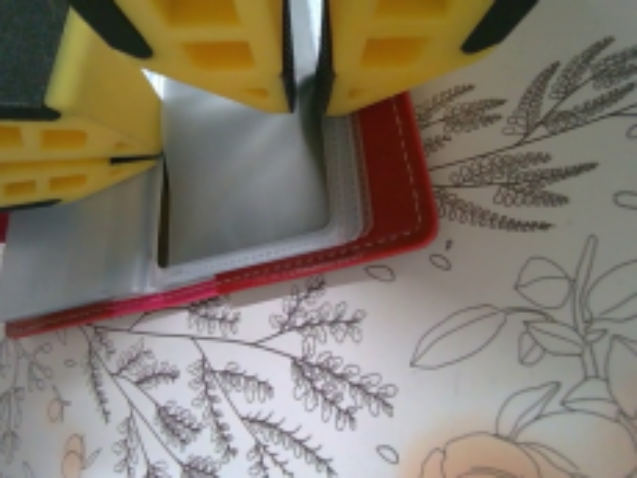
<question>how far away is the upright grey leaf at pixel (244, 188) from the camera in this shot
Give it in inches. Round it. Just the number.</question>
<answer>4</answer>
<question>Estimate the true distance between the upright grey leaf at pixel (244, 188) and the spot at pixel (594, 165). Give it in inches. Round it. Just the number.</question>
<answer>3</answer>
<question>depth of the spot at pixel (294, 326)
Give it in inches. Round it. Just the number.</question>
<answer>4</answer>
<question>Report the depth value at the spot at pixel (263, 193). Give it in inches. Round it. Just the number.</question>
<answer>4</answer>
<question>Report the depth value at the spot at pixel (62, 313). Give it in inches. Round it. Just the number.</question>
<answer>5</answer>
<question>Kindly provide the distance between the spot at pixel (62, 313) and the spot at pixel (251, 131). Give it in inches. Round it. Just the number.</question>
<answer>4</answer>
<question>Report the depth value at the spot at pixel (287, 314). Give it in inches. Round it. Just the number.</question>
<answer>4</answer>
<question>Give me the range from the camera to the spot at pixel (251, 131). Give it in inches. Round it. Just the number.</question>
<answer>4</answer>
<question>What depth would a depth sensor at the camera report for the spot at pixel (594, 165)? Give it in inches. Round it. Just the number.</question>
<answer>3</answer>
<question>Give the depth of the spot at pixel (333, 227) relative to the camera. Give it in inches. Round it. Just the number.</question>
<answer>3</answer>
